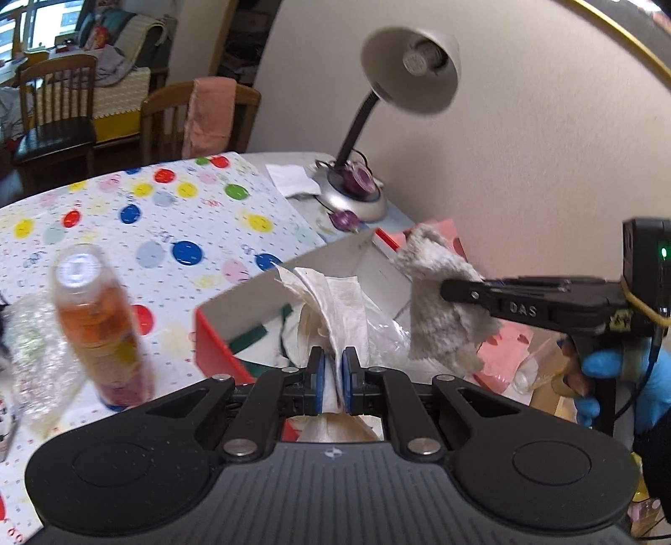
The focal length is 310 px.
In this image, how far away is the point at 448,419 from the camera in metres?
0.074

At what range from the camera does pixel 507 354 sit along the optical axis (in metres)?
0.487

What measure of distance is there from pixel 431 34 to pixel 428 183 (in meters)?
0.453

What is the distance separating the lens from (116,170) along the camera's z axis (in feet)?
4.874

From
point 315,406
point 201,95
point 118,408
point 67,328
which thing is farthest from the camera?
point 201,95

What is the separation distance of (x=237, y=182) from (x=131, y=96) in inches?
58.53

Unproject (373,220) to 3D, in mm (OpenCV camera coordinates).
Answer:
(86, -122, 651)

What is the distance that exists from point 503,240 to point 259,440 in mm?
714

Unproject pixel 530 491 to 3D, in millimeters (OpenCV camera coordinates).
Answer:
(37, 40, 40)

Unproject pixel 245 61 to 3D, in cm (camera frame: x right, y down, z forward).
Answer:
(-93.7, -232.5, 268.1)

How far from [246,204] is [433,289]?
1.306ft

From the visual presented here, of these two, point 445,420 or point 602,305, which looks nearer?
point 445,420

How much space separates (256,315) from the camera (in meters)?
0.362

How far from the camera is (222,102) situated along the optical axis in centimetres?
90.8

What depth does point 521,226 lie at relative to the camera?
59.5cm

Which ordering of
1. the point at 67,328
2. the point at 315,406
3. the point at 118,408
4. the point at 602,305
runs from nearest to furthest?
the point at 315,406, the point at 602,305, the point at 67,328, the point at 118,408

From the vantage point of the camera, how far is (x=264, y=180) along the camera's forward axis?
612mm

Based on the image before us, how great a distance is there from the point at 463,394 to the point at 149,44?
215.0 centimetres

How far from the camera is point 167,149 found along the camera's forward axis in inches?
36.32

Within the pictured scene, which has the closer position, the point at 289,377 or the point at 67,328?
the point at 289,377

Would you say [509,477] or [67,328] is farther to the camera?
[67,328]

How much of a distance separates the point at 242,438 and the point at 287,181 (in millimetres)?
618

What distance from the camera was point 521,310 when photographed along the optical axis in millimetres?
174
